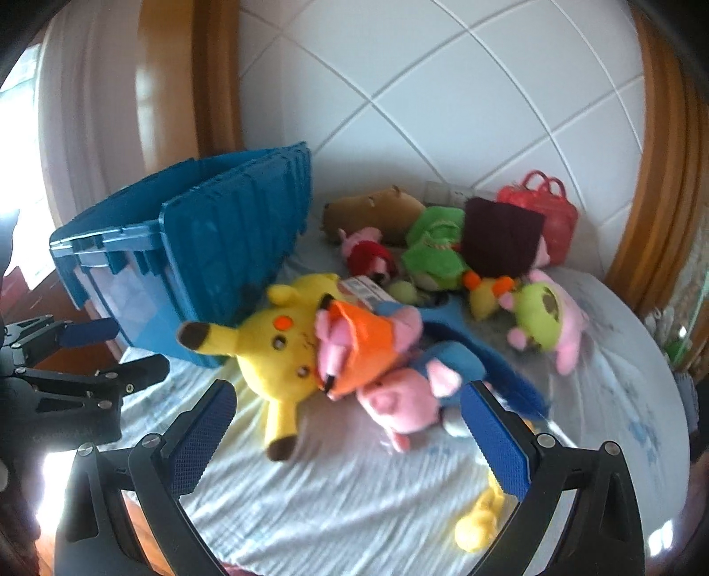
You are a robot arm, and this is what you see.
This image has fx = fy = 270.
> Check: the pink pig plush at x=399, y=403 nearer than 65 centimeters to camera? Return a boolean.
true
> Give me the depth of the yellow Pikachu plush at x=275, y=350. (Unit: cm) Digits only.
33.6
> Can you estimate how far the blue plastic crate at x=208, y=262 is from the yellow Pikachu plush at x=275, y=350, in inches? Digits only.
5.6
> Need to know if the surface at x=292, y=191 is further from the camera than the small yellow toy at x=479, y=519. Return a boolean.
true
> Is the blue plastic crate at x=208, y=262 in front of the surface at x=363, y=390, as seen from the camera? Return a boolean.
true
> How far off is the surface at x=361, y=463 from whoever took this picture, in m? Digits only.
0.321
